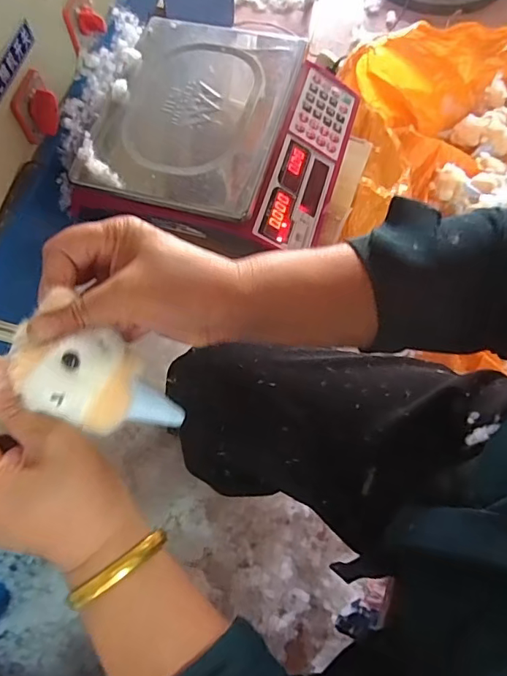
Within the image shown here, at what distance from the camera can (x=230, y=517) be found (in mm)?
805

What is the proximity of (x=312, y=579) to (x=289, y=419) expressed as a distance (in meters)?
0.572

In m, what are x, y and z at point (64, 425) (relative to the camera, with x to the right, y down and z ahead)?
(-0.104, 0.048, 0.260)

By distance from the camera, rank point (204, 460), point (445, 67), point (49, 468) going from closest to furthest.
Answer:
point (49, 468)
point (204, 460)
point (445, 67)

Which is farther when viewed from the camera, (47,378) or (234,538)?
(234,538)

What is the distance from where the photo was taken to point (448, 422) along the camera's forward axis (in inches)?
17.27

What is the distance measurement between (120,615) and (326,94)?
0.666 metres

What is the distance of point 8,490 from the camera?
0.231 metres

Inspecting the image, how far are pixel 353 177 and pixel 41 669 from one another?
796mm

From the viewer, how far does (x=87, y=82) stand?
1.994 ft

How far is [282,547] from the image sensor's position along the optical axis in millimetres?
846

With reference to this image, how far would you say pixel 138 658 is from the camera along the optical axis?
24.2 centimetres

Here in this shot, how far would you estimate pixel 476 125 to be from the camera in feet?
4.037

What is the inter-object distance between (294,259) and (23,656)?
26.80 inches

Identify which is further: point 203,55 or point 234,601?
point 234,601

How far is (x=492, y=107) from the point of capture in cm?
129.8

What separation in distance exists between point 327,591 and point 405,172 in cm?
84.3

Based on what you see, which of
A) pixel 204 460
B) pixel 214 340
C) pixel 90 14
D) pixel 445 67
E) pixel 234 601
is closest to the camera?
pixel 214 340

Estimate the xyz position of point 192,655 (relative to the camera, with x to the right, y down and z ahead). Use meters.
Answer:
(-0.031, 0.158, 0.244)

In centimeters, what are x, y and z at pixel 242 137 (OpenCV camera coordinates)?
(-1.7, -24.1, 59.3)

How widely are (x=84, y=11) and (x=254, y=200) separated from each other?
1.041 feet

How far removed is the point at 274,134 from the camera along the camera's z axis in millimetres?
620

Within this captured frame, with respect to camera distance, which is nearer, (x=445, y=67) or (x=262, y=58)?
(x=262, y=58)
